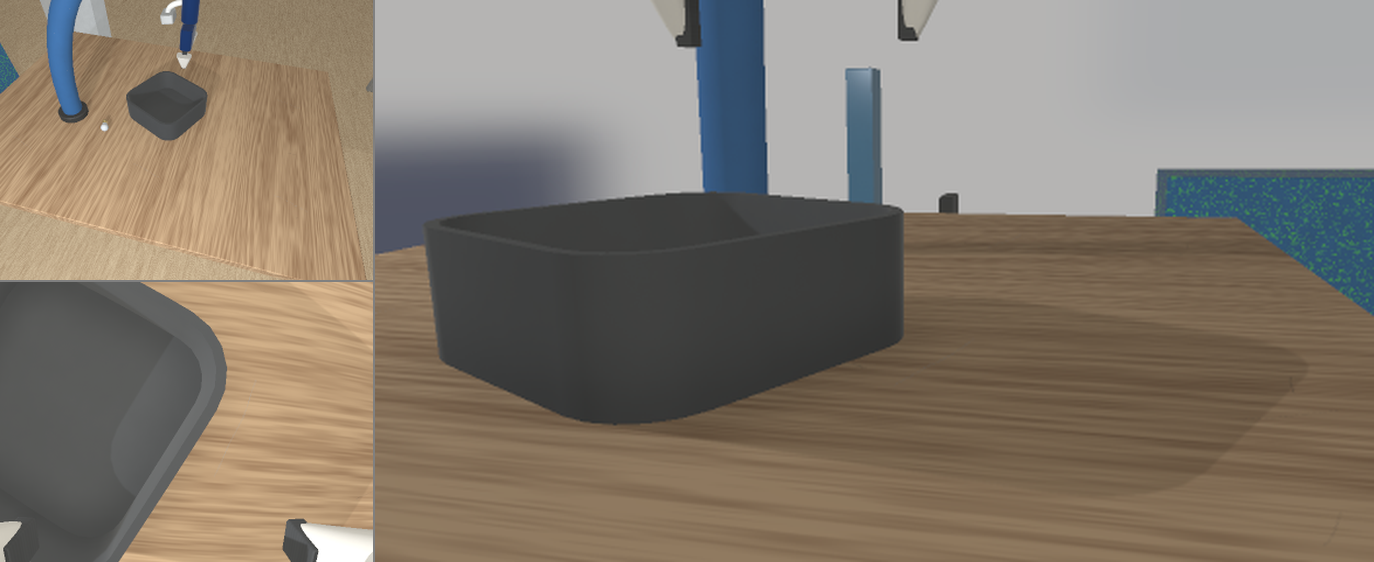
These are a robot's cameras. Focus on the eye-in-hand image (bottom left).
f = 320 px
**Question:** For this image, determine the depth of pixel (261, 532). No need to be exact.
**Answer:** 0.28 m

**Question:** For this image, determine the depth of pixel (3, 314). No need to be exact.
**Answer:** 0.24 m

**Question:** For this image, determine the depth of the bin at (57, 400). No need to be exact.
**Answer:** 0.25 m

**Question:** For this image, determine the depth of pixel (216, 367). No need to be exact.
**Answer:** 0.19 m

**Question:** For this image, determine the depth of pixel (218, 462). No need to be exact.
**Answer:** 0.27 m

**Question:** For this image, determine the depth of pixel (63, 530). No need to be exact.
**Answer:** 0.26 m

